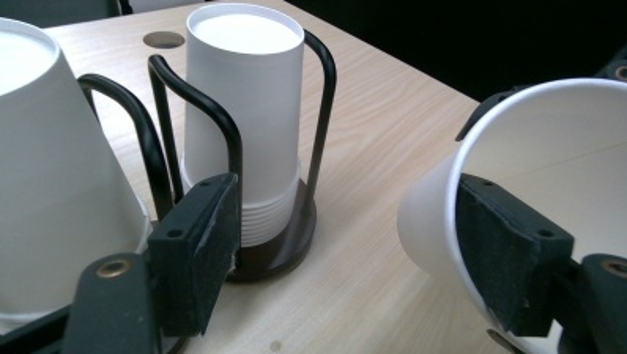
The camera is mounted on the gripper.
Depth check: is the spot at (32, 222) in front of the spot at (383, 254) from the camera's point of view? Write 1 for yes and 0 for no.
1
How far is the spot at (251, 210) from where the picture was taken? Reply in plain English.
The range from the camera to the spot at (251, 210) is 19.8 cm.
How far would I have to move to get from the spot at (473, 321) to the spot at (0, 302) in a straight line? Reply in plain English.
The real-world distance between the spot at (473, 321) and the spot at (0, 302) is approximately 25.0 cm.
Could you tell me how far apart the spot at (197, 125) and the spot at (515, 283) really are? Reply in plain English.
The spot at (515, 283) lies at a distance from the spot at (197, 125) of about 14.7 cm.
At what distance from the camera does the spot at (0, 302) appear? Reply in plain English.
The photo places the spot at (0, 302) at a depth of 12.3 cm.
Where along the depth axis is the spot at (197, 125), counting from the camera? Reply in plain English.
The photo places the spot at (197, 125) at a depth of 16.8 cm.
